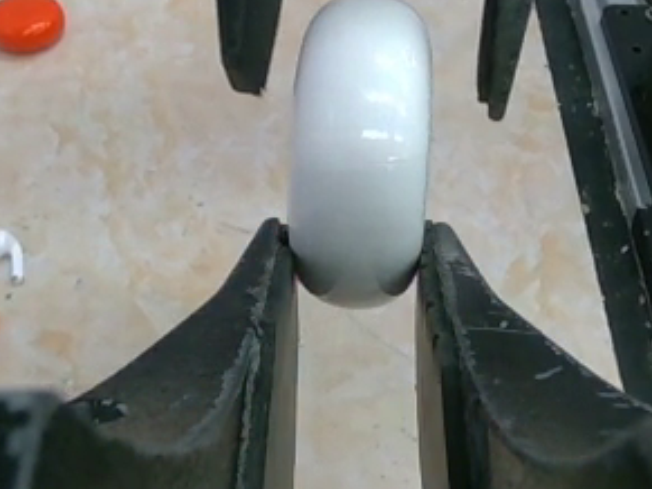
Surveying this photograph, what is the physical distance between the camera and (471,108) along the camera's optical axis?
0.541m

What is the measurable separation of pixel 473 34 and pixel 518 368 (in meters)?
0.523

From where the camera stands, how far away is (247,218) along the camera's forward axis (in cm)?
48.5

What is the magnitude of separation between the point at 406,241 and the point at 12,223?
15.64 inches

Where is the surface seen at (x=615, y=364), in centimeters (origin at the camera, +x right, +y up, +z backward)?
(14.3, -5.9, -43.9)

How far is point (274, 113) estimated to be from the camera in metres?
0.534

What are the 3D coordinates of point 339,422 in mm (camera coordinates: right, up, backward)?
(6, -81, -417)

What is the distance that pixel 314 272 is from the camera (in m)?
0.128

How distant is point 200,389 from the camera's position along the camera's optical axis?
0.086m

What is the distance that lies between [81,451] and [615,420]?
50mm

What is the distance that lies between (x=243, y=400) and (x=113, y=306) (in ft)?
1.234

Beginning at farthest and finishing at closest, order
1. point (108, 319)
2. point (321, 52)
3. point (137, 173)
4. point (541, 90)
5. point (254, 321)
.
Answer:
point (541, 90) → point (137, 173) → point (108, 319) → point (321, 52) → point (254, 321)

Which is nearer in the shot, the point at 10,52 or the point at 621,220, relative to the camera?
the point at 621,220

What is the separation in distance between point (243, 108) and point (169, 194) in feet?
0.255

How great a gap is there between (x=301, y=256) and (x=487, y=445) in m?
0.059

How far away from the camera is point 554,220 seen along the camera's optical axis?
1.606ft

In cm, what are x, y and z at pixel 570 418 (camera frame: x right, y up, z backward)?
(2.1, -1.5, -7.8)

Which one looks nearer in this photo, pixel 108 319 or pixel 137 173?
pixel 108 319

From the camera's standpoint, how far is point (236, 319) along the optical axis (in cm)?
10.6

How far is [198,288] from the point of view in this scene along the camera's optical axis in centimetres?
45.8

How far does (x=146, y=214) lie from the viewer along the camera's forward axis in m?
0.486

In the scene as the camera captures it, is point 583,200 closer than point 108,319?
No

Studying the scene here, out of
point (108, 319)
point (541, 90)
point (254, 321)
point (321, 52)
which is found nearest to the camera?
point (254, 321)
